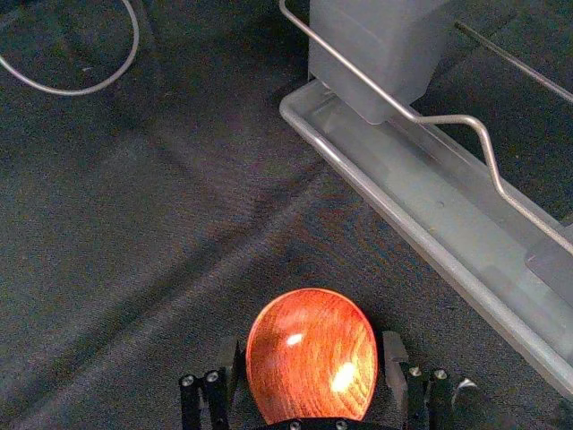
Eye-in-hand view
Camera-to-spot at pixel (557, 345) range?
Answer: 6.9 in
What distance separates the spot at pixel (269, 406) from the camera?
Answer: 6.5 in
the depth at the spot at pixel (257, 205)?
Answer: 8.7 in
How far from the spot at pixel (557, 345) is the spot at pixel (269, 406)?
Answer: 5.8 in
